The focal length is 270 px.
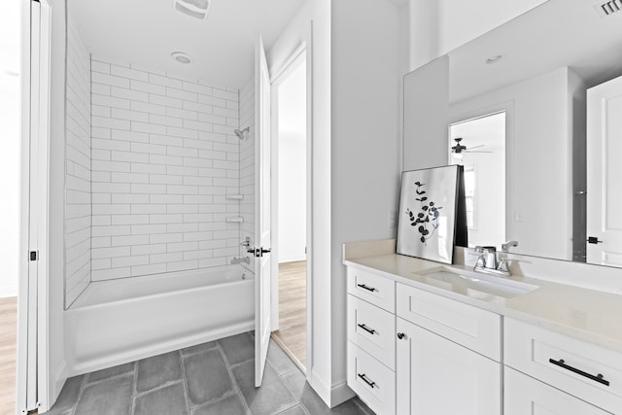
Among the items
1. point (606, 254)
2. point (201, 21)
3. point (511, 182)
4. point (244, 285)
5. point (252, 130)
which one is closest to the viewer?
point (606, 254)

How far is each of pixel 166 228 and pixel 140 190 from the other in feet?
1.58

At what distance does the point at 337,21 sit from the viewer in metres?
1.63

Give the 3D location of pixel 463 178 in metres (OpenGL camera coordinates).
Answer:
(0.89, 0.17, -1.59)

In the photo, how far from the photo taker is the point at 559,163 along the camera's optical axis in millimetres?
1207

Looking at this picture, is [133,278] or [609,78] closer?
[609,78]

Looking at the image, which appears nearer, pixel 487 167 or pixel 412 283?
pixel 412 283

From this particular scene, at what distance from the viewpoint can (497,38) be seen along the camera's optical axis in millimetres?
1427

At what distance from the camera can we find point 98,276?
2701 mm

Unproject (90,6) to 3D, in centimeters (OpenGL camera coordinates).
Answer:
(-160, 146, -198)

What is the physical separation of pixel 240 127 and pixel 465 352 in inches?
125

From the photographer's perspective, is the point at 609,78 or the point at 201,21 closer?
the point at 609,78

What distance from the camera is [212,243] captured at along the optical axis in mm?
3271

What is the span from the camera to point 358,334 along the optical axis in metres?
1.59

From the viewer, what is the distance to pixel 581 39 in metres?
1.17

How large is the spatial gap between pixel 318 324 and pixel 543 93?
5.70 ft

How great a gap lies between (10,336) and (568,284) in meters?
3.94

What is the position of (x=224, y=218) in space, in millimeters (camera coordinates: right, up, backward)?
(-1066, -131, -3338)

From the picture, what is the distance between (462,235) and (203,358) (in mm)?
2116

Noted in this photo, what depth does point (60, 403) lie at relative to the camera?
1.68 meters

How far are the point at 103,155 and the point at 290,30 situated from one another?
85.5 inches

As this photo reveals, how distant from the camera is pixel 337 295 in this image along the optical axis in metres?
1.68

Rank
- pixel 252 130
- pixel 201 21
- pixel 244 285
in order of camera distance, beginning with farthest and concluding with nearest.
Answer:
1. pixel 252 130
2. pixel 244 285
3. pixel 201 21
